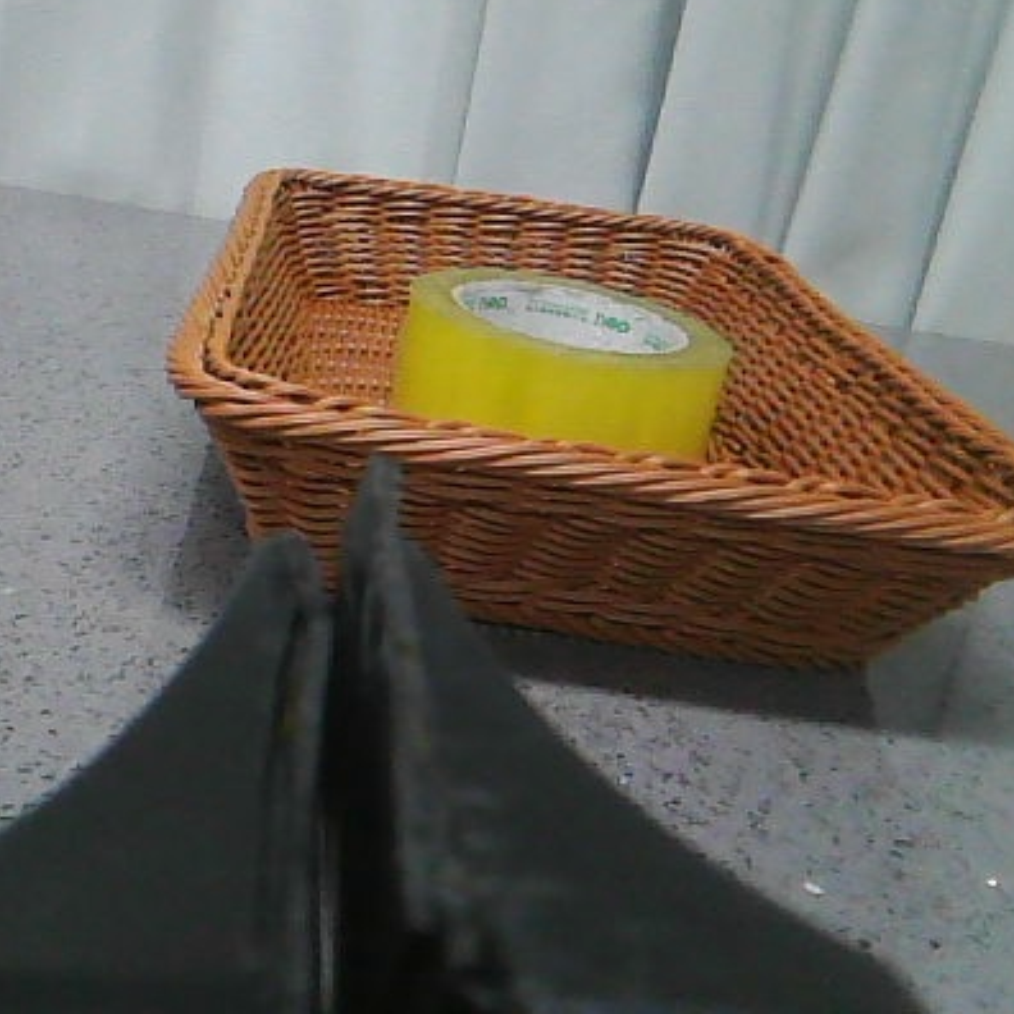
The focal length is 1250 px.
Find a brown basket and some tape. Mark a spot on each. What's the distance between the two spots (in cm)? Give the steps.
Brown basket: at (856, 503), depth ≈ 30.0 cm
Tape: at (533, 354), depth ≈ 38.4 cm
Offset across the image ≈ 7.3 cm
Depth offset = 38.4 − 30.0 = 8.4 cm
Straight-line distance = √(offset across the image² + depth offset²) = √(7.3² + 8.4²) = 11.1 cm
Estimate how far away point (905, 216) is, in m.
0.795
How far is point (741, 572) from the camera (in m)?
0.319
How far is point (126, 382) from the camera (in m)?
0.486
